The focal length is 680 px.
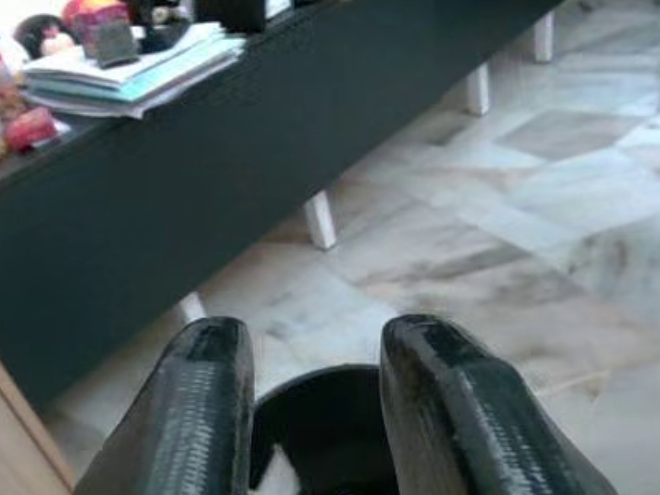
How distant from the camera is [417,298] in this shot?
1410 millimetres

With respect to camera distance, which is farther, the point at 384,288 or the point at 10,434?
the point at 384,288

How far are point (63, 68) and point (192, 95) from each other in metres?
0.203

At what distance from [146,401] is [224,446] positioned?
0.011 meters

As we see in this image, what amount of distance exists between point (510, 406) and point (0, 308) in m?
0.961

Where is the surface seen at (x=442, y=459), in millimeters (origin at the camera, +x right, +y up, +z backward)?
(12, -22, -71)

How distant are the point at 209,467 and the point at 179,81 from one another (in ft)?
3.315

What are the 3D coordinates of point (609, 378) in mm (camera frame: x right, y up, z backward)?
(460, -218, -1146)

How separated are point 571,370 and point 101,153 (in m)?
0.850

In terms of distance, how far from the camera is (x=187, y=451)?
0.201 ft

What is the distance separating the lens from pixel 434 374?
0.077 m

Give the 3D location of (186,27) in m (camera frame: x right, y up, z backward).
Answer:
(-0.233, 0.353, -1.077)

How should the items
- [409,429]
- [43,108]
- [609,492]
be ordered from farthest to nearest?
[43,108] → [409,429] → [609,492]

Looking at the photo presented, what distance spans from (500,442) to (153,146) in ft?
3.376

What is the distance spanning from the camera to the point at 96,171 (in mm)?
970

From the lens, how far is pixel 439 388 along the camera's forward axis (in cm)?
7.4

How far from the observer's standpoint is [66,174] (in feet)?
3.069

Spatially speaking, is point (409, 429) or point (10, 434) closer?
point (409, 429)

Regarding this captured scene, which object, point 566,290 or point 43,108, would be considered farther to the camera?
point 566,290

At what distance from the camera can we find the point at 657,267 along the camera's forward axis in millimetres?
1350

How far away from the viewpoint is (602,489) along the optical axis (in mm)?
64

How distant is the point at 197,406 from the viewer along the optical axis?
6.7 centimetres

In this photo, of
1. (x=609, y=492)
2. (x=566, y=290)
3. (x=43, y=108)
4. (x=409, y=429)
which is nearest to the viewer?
(x=609, y=492)
